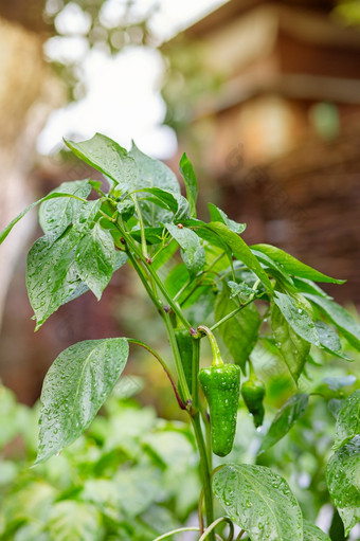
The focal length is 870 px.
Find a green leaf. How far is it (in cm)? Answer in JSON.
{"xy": [77, 391], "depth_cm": 54.8}
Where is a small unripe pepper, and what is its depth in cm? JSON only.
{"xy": [220, 397], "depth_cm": 57.2}
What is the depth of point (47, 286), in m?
0.563
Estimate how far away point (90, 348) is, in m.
0.573
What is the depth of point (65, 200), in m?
0.596
